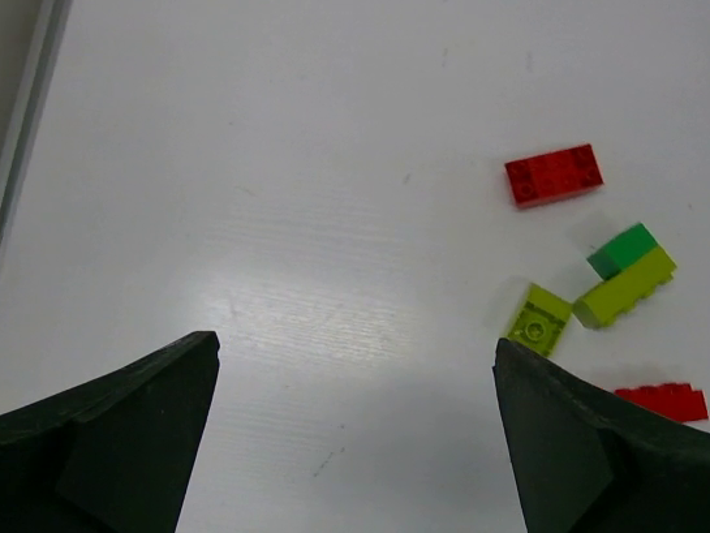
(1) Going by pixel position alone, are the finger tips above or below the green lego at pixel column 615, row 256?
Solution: Below.
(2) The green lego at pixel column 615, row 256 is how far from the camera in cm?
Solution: About 33.3 cm.
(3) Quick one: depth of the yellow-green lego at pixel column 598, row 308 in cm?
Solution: About 32.8 cm.
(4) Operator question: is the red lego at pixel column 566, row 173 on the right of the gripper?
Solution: Yep.
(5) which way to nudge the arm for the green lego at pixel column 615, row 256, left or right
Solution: Right.
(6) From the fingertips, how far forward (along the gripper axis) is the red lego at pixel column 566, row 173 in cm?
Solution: About 20.6 cm.
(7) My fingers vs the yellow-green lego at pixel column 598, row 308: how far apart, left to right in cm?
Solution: Right by 14.9 cm.
